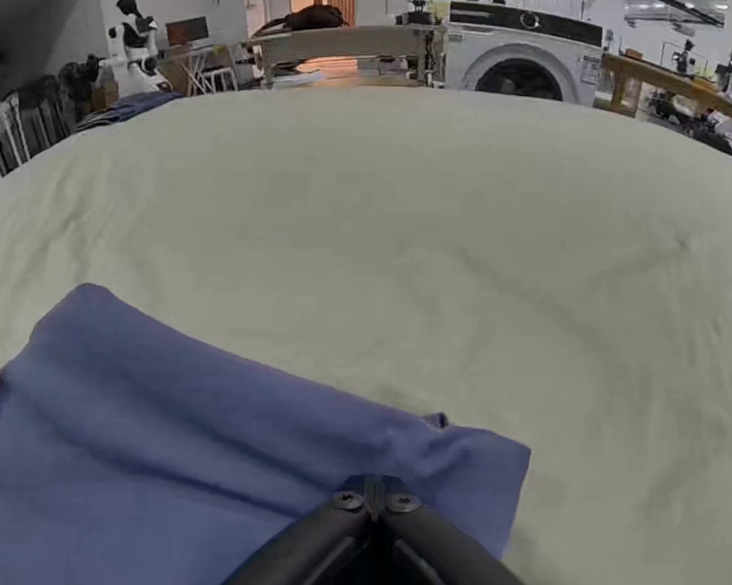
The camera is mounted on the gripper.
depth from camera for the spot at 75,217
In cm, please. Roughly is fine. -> Approximately 32 cm
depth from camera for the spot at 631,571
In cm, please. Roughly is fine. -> Approximately 8 cm
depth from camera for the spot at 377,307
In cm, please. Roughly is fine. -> Approximately 19 cm
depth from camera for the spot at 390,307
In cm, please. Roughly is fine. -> Approximately 19 cm
